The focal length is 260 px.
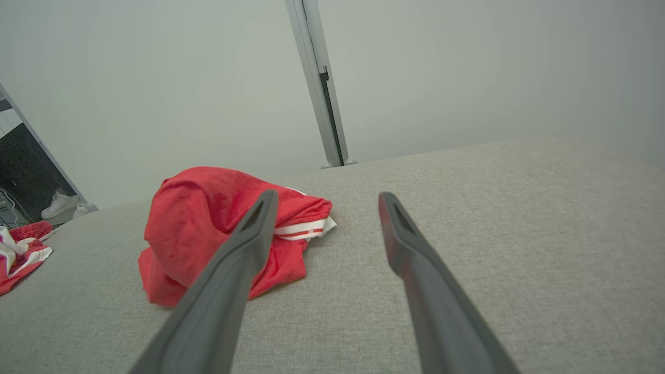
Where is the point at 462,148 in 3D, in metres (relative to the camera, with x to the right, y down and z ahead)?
(0.213, -0.057, 0.409)

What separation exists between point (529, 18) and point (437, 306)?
70.7cm

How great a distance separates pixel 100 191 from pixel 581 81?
4.884ft

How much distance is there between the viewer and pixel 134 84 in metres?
0.684

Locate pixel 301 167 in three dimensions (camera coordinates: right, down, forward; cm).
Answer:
(-8.9, -4.9, 75.5)

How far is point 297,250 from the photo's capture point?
0.241m

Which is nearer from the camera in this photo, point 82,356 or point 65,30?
point 82,356

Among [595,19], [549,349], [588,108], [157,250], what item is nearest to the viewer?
[549,349]

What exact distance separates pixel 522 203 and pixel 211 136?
2.446 ft

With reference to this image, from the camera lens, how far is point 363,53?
23.20 inches

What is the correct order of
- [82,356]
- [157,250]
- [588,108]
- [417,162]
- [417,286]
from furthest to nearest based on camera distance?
1. [588,108]
2. [417,162]
3. [82,356]
4. [157,250]
5. [417,286]

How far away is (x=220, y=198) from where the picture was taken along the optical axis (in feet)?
0.692

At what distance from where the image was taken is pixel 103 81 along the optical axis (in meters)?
0.690

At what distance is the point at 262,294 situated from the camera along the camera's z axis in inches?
8.95

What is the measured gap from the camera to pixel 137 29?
0.612m

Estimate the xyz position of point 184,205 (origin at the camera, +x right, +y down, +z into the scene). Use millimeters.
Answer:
(-112, 17, 193)

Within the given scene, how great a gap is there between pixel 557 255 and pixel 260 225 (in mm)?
242

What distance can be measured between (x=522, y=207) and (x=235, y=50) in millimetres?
660

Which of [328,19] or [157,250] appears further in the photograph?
[328,19]

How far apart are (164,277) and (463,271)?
0.814ft

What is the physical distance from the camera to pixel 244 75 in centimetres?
64.1

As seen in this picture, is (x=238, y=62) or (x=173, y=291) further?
(x=238, y=62)

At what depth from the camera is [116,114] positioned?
738 millimetres
